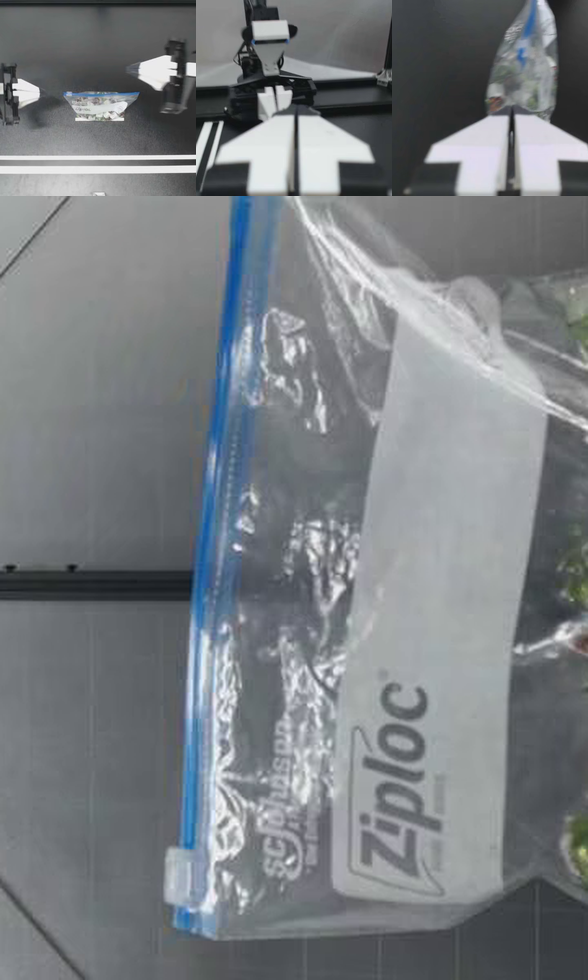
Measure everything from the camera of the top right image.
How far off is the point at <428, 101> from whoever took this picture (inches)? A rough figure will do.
Approx. 13 in.
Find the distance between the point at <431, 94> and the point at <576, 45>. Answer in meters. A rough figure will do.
Approx. 0.23 m.
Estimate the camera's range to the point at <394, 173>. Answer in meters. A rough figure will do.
Approx. 0.28 m.
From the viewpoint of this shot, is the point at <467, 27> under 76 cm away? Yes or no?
Yes.
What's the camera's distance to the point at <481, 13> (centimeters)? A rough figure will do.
Approx. 44 cm.
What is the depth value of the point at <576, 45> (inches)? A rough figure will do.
Approx. 16 in.
